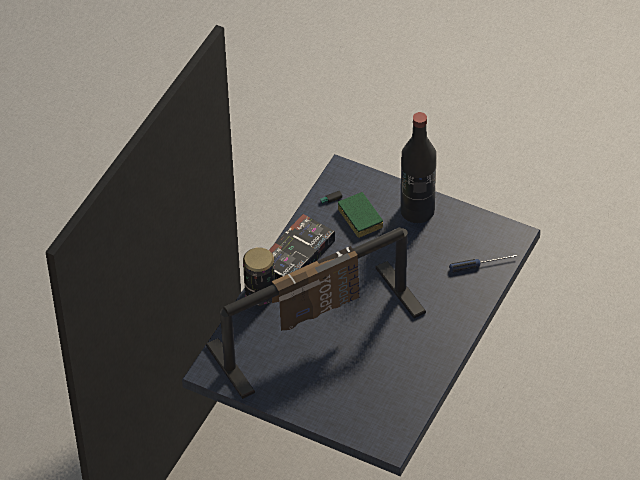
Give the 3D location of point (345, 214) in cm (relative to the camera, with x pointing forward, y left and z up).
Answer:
(519.3, -5.6, 5.6)

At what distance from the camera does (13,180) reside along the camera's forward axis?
21.507ft

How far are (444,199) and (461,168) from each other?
1.325m

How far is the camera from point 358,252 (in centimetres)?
488.4

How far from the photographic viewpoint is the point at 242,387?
16.096 feet

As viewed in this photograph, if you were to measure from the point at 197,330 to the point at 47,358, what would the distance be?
59.3cm

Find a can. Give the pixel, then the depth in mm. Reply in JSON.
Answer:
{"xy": [258, 271], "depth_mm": 4967}

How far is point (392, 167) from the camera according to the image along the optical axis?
656.5 cm

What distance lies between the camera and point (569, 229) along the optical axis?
641.2cm

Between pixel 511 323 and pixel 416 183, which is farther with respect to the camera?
pixel 511 323

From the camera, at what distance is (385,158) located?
6587 mm

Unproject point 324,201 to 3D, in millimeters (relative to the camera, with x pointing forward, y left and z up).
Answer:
(5233, -10, 85)

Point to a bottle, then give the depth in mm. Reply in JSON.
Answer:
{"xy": [418, 174], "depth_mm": 5077}

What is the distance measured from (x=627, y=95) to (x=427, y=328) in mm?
1928

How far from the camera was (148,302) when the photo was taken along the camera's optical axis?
5.378m

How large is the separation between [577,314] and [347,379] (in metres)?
1.438

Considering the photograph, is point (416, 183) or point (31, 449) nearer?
point (416, 183)

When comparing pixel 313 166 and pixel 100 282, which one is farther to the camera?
pixel 313 166

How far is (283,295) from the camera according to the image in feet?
15.871
